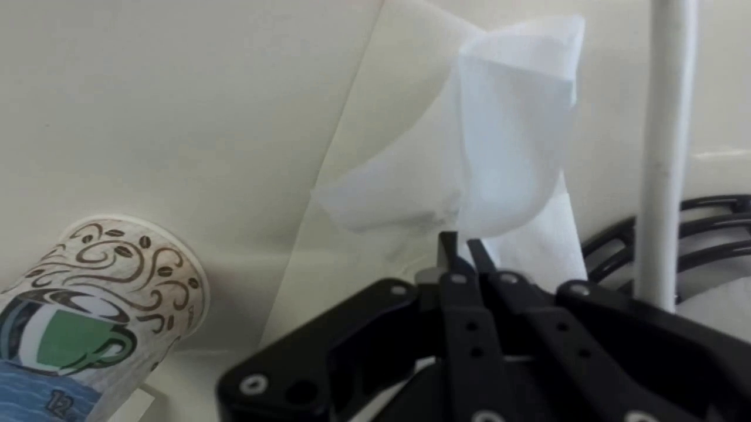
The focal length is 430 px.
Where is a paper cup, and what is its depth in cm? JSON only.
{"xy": [102, 306], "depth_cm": 18.9}
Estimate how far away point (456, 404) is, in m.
0.07
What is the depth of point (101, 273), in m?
0.20
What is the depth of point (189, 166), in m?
0.22
